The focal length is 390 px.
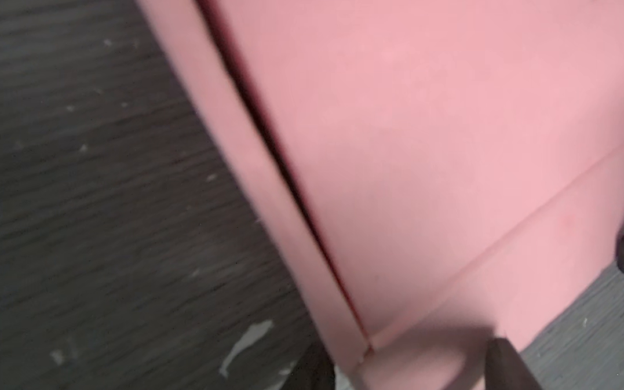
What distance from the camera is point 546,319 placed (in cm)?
9.9

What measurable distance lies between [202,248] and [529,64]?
8.5 cm

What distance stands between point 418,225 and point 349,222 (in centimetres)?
1.5

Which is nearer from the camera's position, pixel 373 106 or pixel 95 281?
pixel 373 106

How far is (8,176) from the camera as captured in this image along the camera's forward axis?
0.306 ft

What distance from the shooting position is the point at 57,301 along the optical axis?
10.1 cm

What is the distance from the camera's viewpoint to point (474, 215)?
0.08 meters

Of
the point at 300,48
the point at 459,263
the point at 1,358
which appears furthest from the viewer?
the point at 1,358

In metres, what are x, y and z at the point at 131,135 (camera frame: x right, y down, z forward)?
(-0.038, -0.013, 0.096)

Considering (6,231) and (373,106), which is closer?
(373,106)

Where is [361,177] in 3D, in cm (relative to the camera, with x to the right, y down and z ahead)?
(0.9, -0.3, 6.6)

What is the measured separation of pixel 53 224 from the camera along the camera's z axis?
0.318 ft

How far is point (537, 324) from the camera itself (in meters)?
0.10

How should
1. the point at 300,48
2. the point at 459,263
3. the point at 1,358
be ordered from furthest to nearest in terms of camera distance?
the point at 1,358 → the point at 459,263 → the point at 300,48

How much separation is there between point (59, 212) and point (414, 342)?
7.8 centimetres

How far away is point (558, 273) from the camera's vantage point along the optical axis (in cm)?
9.4

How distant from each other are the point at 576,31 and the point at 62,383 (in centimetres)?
13.2

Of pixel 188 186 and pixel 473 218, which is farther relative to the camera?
pixel 188 186

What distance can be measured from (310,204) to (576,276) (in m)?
0.08

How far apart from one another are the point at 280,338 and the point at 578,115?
94 millimetres

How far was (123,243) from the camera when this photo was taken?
0.331ft

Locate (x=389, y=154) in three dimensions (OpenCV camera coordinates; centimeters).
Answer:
(1.4, -0.7, 6.6)

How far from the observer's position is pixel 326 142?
0.204ft
